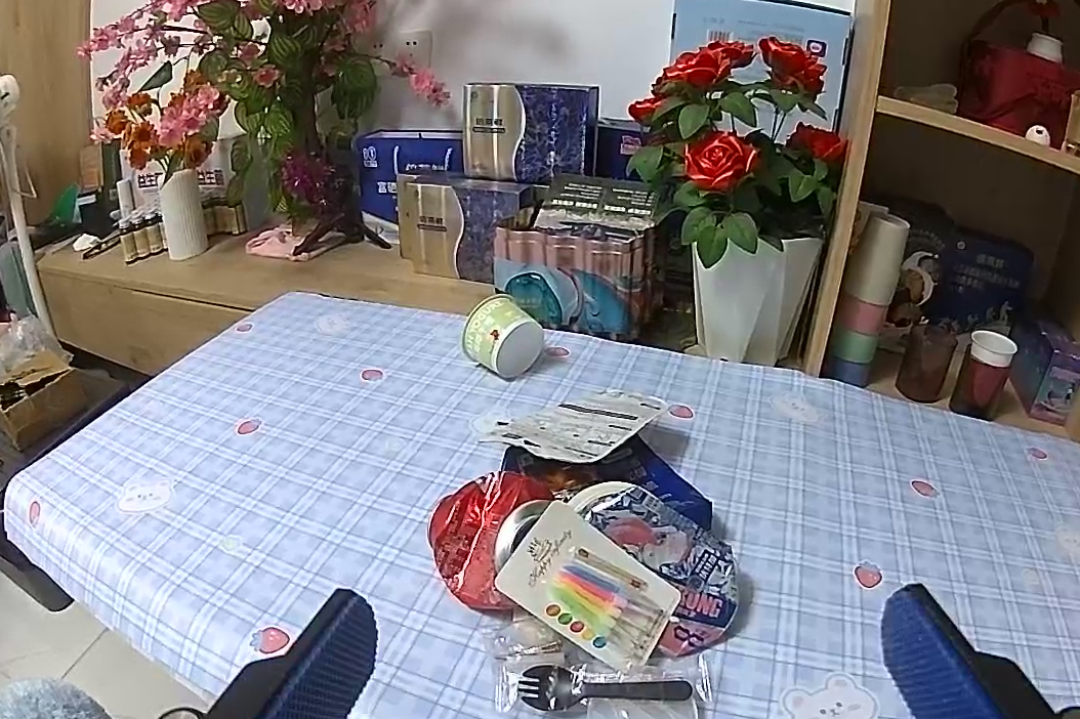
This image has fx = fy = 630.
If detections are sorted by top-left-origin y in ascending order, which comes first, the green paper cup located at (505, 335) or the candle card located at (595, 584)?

the green paper cup

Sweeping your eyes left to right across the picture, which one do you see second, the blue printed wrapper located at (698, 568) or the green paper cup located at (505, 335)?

the blue printed wrapper

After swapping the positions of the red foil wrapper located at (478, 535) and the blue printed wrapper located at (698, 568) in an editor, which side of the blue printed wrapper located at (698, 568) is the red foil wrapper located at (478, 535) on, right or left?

right

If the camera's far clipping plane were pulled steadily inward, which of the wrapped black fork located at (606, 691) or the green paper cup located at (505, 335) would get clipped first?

the green paper cup

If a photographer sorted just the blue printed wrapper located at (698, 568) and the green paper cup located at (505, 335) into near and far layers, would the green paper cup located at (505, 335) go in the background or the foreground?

the background

